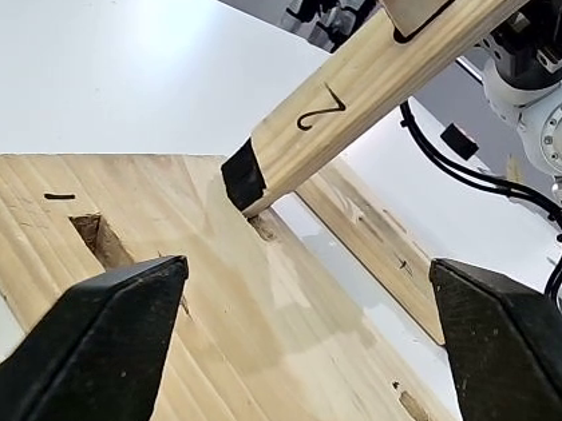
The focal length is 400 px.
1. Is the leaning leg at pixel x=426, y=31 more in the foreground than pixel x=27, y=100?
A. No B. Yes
B.
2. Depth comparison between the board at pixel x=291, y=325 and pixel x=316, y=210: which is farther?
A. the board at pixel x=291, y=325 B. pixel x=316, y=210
B.
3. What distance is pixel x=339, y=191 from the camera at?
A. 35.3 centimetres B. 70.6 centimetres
A.
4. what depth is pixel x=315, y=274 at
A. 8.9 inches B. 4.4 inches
A.
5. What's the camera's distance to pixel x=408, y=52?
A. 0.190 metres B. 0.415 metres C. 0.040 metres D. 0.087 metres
A.
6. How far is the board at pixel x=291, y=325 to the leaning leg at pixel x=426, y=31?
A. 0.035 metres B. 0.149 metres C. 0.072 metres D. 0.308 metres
B.
